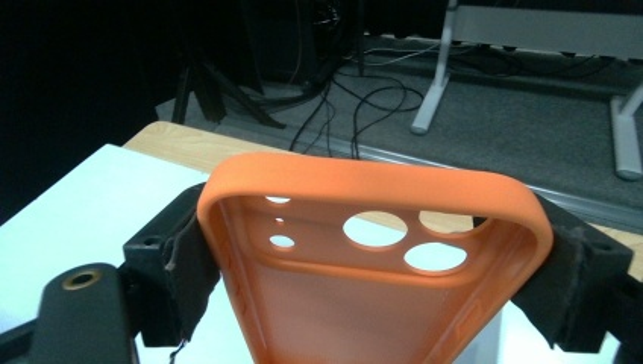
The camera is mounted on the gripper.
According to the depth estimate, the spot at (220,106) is 1.59 meters from the camera.
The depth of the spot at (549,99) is 1.50 meters.
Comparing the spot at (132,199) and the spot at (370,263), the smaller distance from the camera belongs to the spot at (370,263).
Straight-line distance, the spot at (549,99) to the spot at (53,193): 1.81 meters.
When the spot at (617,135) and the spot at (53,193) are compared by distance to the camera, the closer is the spot at (53,193).
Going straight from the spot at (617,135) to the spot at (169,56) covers 1.83 meters.
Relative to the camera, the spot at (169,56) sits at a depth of 1.41 meters.
